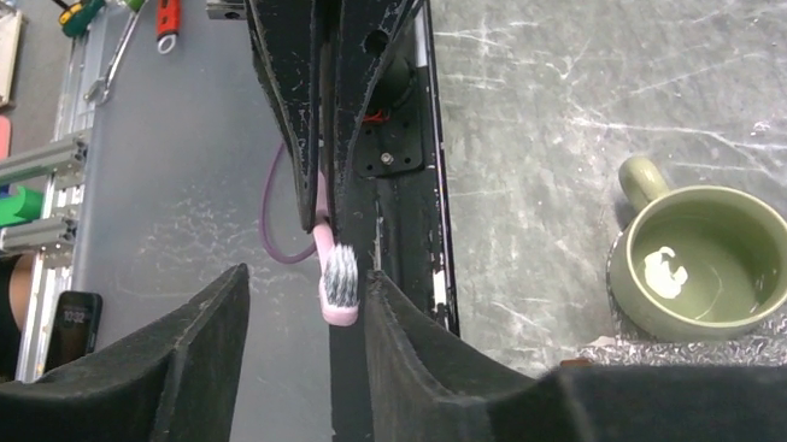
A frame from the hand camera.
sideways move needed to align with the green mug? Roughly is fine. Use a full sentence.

The TCP must translate sideways to align with the green mug, by 30 cm right.

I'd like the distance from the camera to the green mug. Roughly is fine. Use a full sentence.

In camera coordinates, the green mug has a depth of 40 cm.

